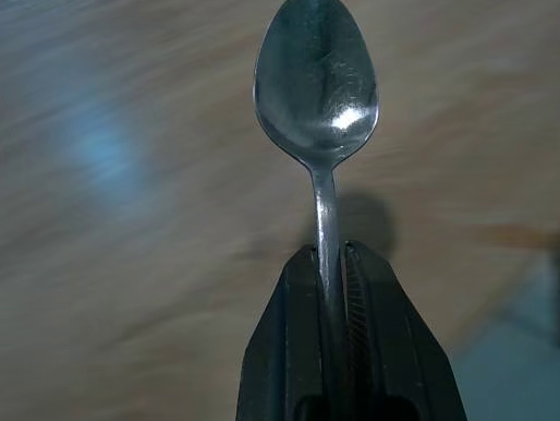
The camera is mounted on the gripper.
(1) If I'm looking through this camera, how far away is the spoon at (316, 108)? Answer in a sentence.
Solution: The camera is 12.1 centimeters from the spoon at (316, 108).
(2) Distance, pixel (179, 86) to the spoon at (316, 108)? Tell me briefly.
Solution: Approximately 17.6 centimeters.
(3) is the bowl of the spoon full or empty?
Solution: it's empty
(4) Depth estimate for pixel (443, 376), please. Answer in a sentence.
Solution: Pixel (443, 376) sits about 6.8 centimeters away.
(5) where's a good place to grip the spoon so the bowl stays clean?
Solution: by the handle
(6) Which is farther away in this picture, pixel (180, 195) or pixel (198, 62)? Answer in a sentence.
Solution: I think pixel (198, 62).
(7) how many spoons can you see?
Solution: there's just one spoon.
